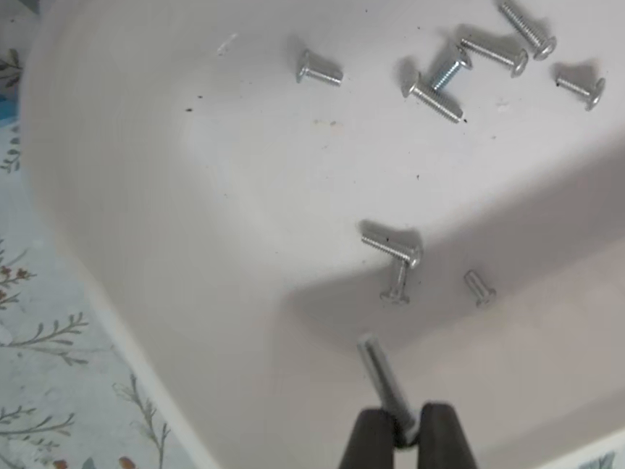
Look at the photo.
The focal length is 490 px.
The range from the camera to pixel <212, 449> is 15.8 cm.
The distance from the camera to pixel <418, 70> is 16.3 cm.
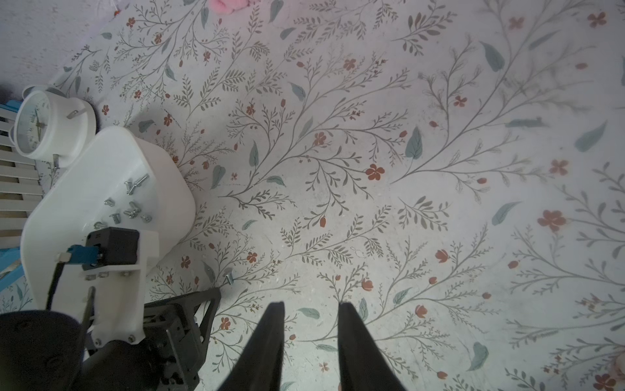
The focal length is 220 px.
The range from the camera to pixel <400, 232> is 23.5 cm.
The distance from the camera to pixel <517, 188> is 20.9 cm.
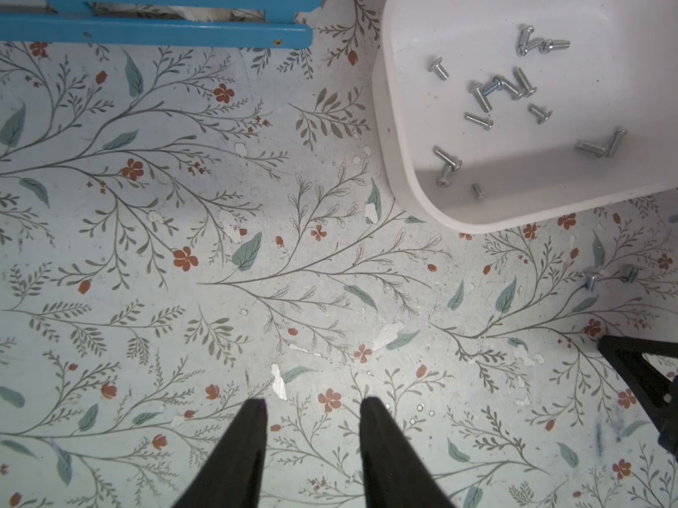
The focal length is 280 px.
The range from the camera to pixel <107, 454> is 21.9 cm.
The distance from the camera to pixel <200, 149> is 21.8 cm.
